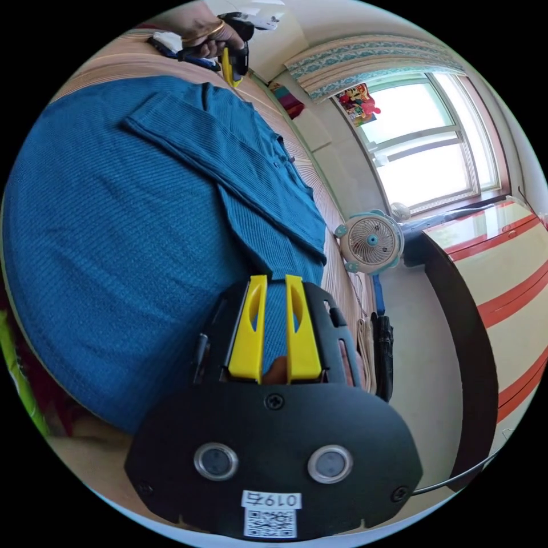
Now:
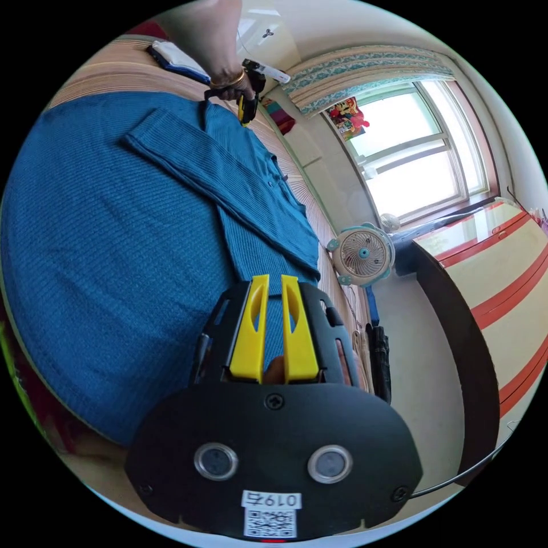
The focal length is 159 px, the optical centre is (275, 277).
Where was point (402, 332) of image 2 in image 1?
[407, 324]
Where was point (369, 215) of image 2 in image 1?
[378, 202]
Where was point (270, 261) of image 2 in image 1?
[275, 244]
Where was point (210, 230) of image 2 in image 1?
[211, 208]
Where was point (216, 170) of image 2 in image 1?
[218, 150]
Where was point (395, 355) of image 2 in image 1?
[399, 347]
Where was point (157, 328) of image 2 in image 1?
[151, 304]
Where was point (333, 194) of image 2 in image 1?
[343, 180]
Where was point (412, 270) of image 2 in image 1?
[420, 261]
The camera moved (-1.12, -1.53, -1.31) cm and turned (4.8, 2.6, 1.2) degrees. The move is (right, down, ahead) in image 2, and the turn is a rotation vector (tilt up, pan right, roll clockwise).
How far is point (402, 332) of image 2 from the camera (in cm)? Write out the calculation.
Match in image 1: (407, 324)
Lens distortion: too large to triangulate
Estimated depth ≈ 184.3 cm
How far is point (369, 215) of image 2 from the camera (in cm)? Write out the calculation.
Match in image 1: (378, 202)
Lens distortion: too large to triangulate
Estimated depth ≈ 241.7 cm
